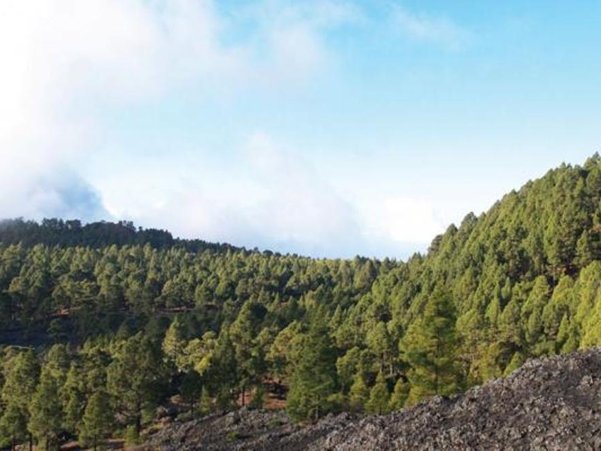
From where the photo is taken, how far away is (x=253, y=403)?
2461 inches

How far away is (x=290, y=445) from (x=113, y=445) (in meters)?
33.8

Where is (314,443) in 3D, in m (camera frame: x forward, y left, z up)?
(32.04, -0.84, -12.30)

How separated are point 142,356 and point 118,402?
5.23 m

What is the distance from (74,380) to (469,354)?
44778 mm

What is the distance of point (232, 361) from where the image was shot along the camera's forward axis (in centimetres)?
6837

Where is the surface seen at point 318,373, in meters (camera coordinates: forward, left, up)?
(48.88, -1.57, -12.75)

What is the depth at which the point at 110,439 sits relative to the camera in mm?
62614

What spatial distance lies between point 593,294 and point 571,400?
43011 millimetres

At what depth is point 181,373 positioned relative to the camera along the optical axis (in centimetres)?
7862

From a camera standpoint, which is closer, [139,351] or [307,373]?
[307,373]

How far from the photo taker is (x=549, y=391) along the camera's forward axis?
25447mm

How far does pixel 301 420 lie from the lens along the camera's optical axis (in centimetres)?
4932

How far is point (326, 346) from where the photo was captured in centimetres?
4917

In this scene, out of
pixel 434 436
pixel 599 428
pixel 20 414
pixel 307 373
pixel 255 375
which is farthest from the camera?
pixel 255 375

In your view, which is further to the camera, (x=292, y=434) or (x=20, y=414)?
(x=20, y=414)

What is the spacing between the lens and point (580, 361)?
2806 cm

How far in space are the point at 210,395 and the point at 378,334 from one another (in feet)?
69.6

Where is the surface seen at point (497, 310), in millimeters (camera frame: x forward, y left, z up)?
(69078, -24572, -10640)

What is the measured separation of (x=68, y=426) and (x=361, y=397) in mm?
29547

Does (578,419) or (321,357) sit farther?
(321,357)

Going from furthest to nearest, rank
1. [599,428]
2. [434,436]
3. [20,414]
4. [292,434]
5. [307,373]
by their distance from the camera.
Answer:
[20,414] > [307,373] > [292,434] > [434,436] > [599,428]

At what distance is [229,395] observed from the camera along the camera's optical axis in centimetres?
6293
